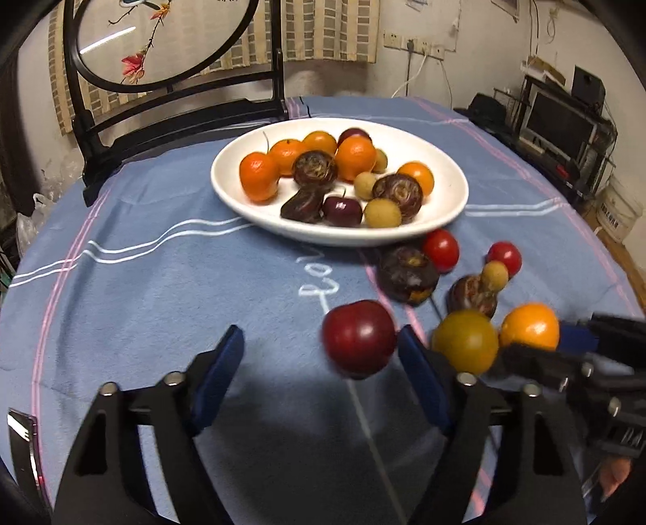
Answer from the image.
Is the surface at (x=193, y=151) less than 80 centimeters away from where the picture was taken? yes
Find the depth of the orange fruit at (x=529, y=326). 8.8 centimeters.
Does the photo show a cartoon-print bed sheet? no
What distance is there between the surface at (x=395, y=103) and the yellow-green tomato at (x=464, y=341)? Straight line: 62.5 centimeters.
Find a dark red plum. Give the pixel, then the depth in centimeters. (x=358, y=337), 10.8 centimeters
